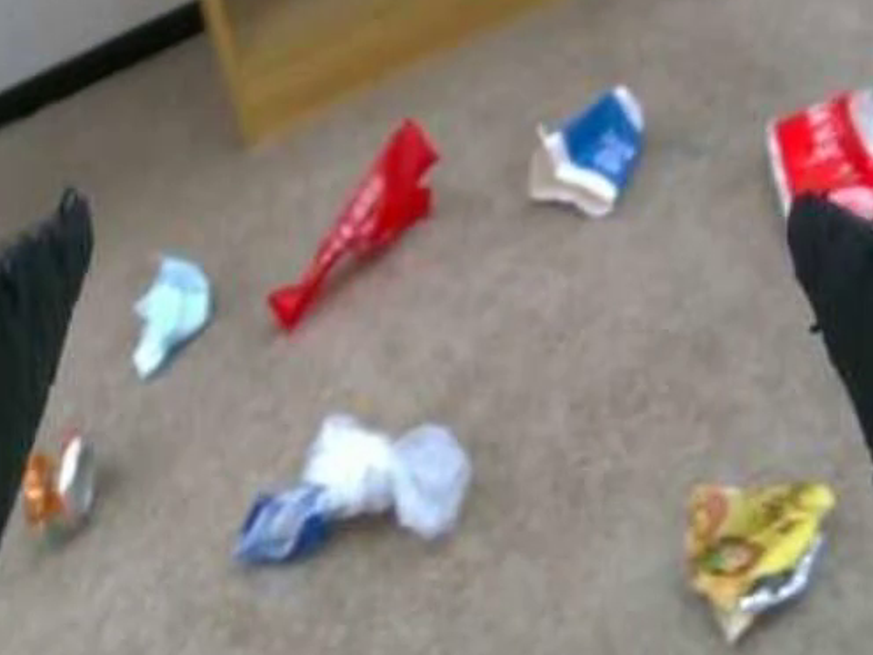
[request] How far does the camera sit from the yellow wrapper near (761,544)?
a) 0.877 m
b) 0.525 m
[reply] b
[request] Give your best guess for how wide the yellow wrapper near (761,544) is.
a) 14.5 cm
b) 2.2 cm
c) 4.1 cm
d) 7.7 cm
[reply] d
